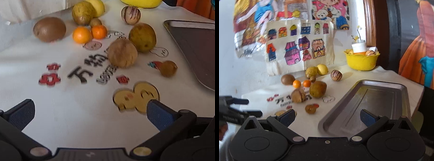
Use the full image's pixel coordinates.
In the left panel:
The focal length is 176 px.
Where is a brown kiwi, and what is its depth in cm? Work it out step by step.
Pixel: (49, 29)
Edges: (34, 34), (65, 24)
Apparent span = √((65 − 34)² + (34 − 24)²) = 33 px
True span ≈ 6.3 cm
Depth = focal length × true span / apparent span = 176 × 6.3 / 33 = 33.6 cm
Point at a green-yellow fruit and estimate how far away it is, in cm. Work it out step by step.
Pixel: (142, 37)
Edges: (134, 25), (152, 49)
Apparent span = √((152 − 134)² + (49 − 25)²) = 30 px
True span ≈ 5.4 cm
Depth = focal length × true span / apparent span = 176 × 5.4 / 30 = 31.7 cm
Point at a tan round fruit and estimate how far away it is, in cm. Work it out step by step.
Pixel: (122, 53)
Edges: (113, 41), (130, 66)
Apparent span = √((130 − 113)² + (66 − 41)²) = 30 px
True span ≈ 4.7 cm
Depth = focal length × true span / apparent span = 176 × 4.7 / 30 = 27.6 cm
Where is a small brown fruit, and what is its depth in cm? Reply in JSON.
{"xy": [168, 68], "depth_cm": 24.9}
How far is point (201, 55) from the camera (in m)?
0.32
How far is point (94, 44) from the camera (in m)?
0.34
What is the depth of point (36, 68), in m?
0.26
